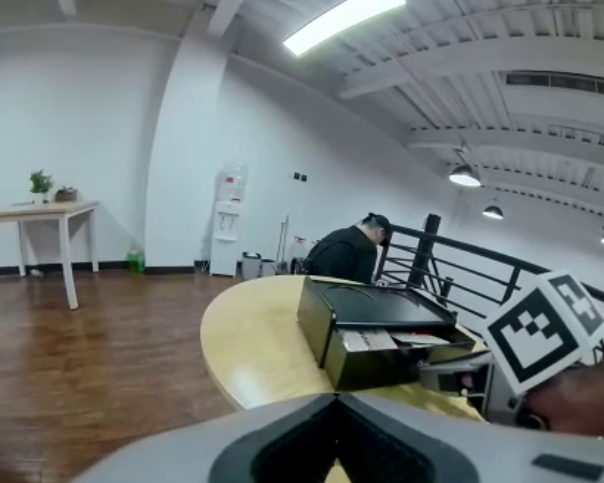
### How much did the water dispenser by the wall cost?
I can't tell its price from what I see.

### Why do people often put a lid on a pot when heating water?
A lid traps heat and steam, so the water boils sooner.

### What's the depth to the box seen at x=366, y=311, in metres?
0.30 metres

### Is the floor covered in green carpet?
No, it's brown and wood-like.

### If you measured from the camera, would the surface at x=193, y=405 or the surface at x=454, y=90 be closer?
the surface at x=193, y=405

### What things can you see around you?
I can see a round wooden table with a dark box-like container on it, a cube with black-and-white markers, a person in dark clothes and a cap, a black railing, a water dispenser, bins, another table with plants, and ceiling lights.

### Can you measure the box seen at x=366, y=311 to the surface at x=251, y=349, in metres?
0.17 metres

